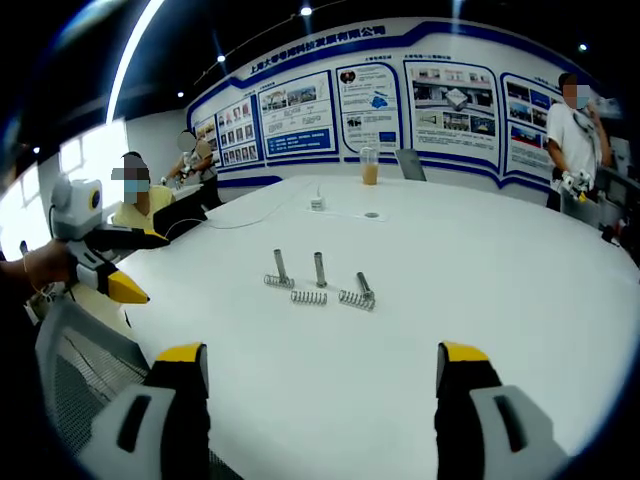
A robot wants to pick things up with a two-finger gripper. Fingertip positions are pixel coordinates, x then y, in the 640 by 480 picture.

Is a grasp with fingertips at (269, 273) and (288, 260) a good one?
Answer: Yes

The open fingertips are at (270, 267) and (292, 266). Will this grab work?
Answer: Yes

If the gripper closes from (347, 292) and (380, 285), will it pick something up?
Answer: Yes

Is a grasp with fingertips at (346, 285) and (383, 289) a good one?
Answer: Yes

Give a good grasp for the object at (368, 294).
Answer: [[352, 292], [374, 287]]

